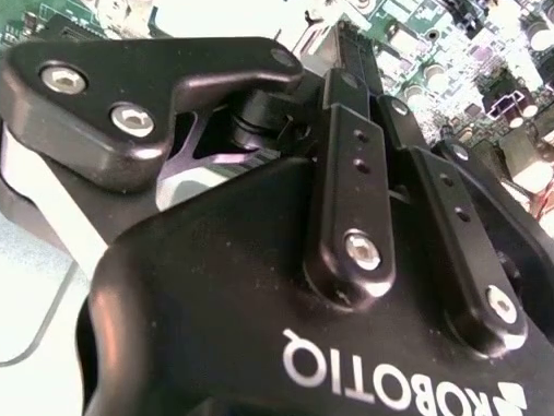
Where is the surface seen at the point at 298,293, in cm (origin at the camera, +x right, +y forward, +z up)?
(0.3, 6.2, -1.2)

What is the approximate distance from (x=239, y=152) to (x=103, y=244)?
0.047 meters

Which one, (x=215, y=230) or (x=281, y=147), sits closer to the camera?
(x=215, y=230)

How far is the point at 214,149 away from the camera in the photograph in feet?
0.342

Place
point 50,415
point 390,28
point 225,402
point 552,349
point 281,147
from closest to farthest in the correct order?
1. point 225,402
2. point 552,349
3. point 281,147
4. point 50,415
5. point 390,28

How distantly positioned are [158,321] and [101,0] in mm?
162

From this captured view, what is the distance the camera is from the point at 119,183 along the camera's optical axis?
74 mm

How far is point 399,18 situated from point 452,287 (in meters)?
0.133

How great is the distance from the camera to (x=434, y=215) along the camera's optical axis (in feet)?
0.263

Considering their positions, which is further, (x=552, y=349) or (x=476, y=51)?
(x=476, y=51)

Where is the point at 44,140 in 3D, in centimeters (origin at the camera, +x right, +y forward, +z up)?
(-3.8, 7.1, 1.1)

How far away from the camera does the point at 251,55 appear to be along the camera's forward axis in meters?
0.102

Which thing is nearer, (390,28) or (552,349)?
(552,349)

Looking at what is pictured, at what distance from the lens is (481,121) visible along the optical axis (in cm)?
20.1

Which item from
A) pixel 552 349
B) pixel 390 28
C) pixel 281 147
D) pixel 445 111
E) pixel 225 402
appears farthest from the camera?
pixel 445 111

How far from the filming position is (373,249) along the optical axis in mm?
66

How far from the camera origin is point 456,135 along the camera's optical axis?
20.7cm

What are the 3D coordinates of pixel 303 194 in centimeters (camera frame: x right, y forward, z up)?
(0.5, 7.7, 0.2)

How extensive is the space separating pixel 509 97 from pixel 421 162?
11.4 centimetres

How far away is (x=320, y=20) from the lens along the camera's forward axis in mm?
167

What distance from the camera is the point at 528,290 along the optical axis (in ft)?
0.293

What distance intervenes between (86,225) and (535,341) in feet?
0.255

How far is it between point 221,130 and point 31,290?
0.113 meters
